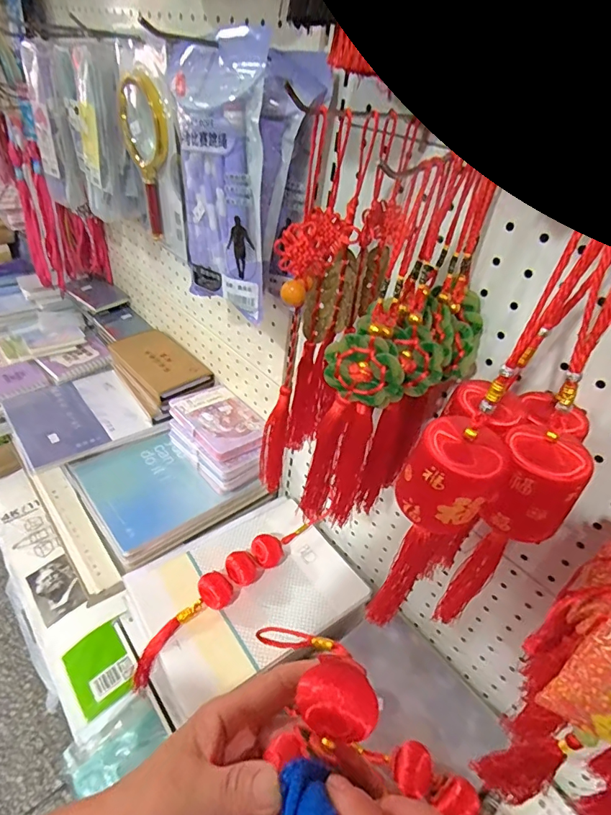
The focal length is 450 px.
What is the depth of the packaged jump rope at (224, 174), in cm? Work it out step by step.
Endpoints: (250, 26), (250, 322)
Physical size ≈ 29.0 cm
Size in pixels = 322 − 26 = 296 px
Depth = focal length × physical size ÷ size in pixels = 450 × 29.0 ÷ 296 = 44.1 cm
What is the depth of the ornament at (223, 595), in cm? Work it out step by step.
Endpoints: (133, 688), (321, 517)
Physical size ≈ 31.7 cm
Size in pixels = √((321 − 133)² + (688 − 517)²) = 254 px
Depth = focal length × physical size ÷ size in pixels = 450 × 31.7 ÷ 254 = 56.2 cm
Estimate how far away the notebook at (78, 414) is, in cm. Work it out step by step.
Endpoints: (13, 440), (136, 398)
Physical size ≈ 21.7 cm
Size in pixels = √((136 − 13)² + (440 − 398)²) = 130 px
Depth = focal length × physical size ÷ size in pixels = 450 × 21.7 ÷ 130 = 75.1 cm
